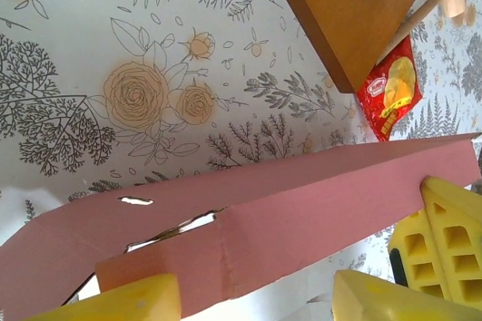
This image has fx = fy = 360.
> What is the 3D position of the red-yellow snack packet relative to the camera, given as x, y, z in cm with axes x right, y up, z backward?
[14.1, 6.8, -35.9]
